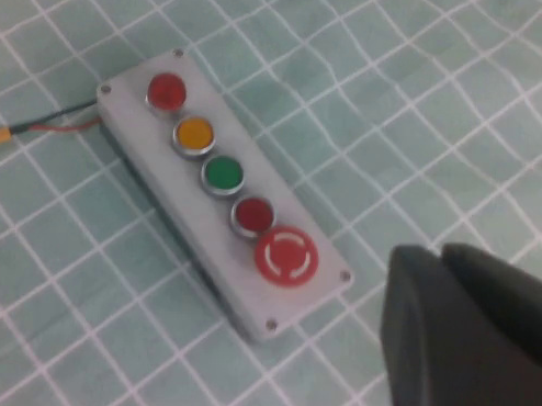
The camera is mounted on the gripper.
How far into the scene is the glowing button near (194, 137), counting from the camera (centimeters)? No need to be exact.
about 43 centimeters

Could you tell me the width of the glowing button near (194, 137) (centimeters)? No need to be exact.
about 3 centimeters

